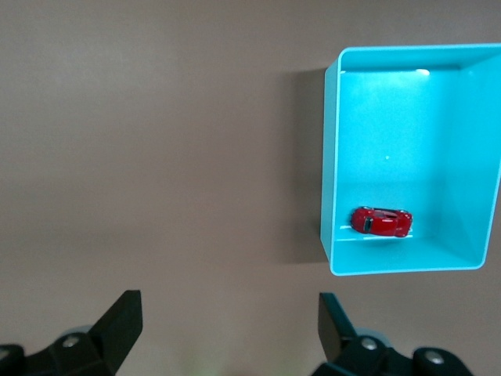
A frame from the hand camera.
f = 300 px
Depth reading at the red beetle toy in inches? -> 19.2 in or so.
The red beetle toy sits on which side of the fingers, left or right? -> Going by the photo, right.
